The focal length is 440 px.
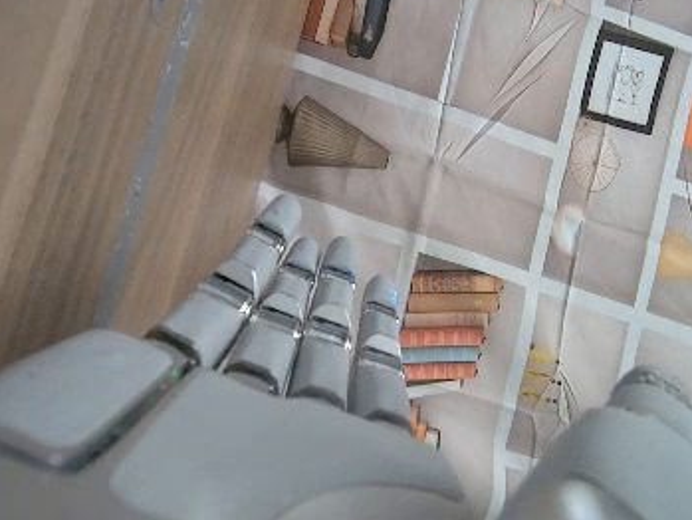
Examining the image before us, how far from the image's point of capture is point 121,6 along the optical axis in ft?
0.616

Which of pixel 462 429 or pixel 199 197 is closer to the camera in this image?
pixel 199 197

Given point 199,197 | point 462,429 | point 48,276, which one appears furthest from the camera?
point 462,429

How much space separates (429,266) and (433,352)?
0.301 feet

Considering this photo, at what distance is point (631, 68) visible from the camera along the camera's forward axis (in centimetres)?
54.9

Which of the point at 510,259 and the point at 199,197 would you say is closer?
the point at 199,197

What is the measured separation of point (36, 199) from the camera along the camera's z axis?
16.3 centimetres

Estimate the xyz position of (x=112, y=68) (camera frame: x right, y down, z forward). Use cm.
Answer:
(-9.7, -7.3, 19.1)

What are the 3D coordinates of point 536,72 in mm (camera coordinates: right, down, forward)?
(231, -207, 542)

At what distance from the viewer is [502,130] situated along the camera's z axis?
53.3 cm

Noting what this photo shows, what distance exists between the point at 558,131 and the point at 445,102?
14.2 centimetres

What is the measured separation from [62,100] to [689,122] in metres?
0.659

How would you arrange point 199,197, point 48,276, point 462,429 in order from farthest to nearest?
point 462,429
point 199,197
point 48,276

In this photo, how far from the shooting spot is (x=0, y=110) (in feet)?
0.459

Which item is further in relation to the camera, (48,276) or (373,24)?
(373,24)

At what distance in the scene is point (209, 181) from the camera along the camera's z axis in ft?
1.112

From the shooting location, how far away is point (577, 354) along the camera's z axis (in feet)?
1.685

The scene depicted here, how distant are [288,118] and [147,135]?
301 mm

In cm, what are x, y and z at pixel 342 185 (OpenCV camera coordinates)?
(-0.4, -7.8, 51.4)

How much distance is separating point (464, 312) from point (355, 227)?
0.157 meters

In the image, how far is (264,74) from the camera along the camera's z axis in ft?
1.382

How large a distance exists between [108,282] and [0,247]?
7.6 cm

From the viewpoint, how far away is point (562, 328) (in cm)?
51.5
